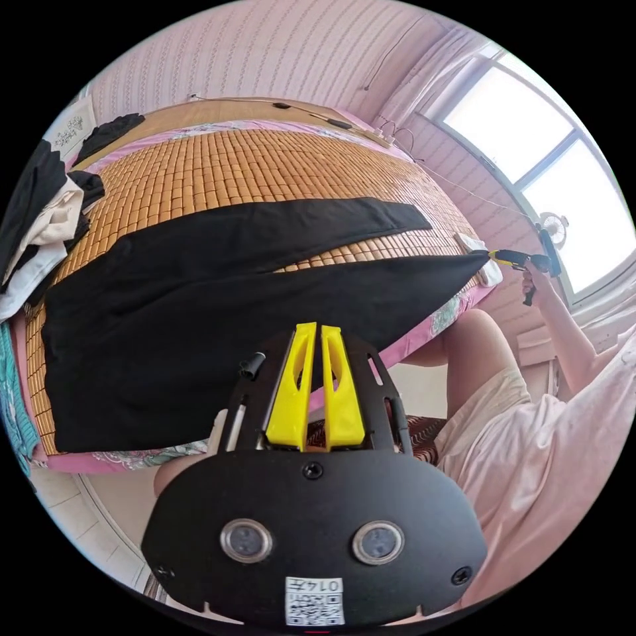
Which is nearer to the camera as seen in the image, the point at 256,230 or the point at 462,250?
the point at 256,230

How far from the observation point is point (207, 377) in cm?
18.5

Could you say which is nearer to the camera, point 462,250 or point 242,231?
point 242,231

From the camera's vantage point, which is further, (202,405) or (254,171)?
(254,171)

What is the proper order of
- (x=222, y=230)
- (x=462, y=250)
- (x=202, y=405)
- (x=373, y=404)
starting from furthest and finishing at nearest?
(x=462, y=250), (x=222, y=230), (x=202, y=405), (x=373, y=404)

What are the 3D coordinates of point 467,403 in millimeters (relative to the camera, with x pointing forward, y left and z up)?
(262, -273, -144)

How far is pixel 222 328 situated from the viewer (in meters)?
0.207

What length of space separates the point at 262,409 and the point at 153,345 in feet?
0.663

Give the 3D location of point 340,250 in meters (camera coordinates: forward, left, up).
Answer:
(0.304, -0.036, 0.128)

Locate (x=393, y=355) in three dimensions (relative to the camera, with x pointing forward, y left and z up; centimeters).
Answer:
(30.2, -12.5, -5.2)

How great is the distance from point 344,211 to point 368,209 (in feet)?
0.231

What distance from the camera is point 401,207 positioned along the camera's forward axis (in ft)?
1.386

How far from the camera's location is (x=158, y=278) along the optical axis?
0.194 meters

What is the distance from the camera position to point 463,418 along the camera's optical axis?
0.249 m

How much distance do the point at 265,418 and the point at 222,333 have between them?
0.564ft

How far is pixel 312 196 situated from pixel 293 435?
406 mm

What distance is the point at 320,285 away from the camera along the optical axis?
10.71 inches

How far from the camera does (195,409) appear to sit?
0.170 meters

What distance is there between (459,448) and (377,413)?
0.296 metres

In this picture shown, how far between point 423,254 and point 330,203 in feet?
0.799

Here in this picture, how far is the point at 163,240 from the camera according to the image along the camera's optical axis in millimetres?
205

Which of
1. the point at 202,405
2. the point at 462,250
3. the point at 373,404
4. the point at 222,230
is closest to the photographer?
the point at 373,404

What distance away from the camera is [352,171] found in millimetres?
421
